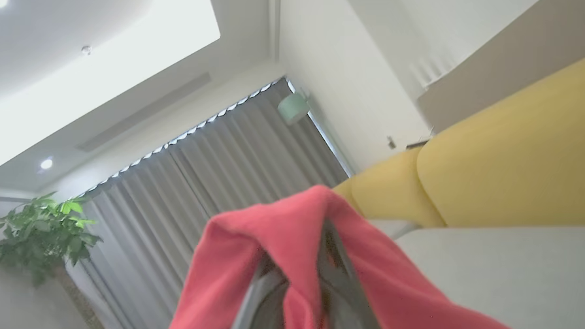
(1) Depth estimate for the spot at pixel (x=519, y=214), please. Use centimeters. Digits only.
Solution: 99.2
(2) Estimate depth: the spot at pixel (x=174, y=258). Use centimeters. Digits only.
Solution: 337.9
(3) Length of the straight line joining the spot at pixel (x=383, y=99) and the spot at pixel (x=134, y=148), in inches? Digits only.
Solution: 106.6
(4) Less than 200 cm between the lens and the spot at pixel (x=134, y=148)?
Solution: no
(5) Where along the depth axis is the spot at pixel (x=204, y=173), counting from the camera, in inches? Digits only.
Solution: 141.1
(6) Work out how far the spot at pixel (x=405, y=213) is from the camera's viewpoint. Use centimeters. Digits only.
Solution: 181.6
